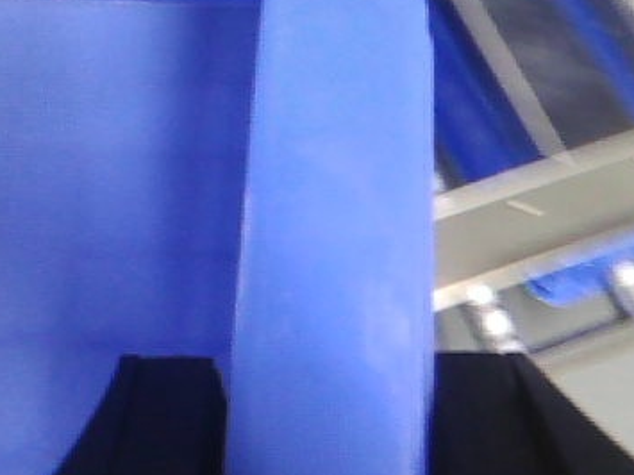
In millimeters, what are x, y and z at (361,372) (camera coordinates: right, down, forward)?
(5, 15, 99)

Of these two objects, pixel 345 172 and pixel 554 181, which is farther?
pixel 554 181

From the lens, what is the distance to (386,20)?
113 mm

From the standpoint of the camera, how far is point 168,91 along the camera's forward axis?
0.288 m

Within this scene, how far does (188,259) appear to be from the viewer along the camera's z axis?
10.94 inches

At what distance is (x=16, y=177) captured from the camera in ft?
0.922

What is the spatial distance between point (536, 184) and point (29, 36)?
18.4 centimetres

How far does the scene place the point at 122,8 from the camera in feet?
0.983

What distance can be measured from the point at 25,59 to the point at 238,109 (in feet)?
0.240

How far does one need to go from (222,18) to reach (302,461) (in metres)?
0.228

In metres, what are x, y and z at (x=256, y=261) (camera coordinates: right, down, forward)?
(-0.007, 0.003, 0.103)

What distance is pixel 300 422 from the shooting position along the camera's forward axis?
0.322ft

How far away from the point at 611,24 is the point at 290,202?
0.321 meters

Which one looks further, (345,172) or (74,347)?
(74,347)

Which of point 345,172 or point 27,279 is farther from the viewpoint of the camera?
point 27,279

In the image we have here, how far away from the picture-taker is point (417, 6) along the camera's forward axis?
0.364 ft

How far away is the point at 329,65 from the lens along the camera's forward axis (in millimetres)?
114
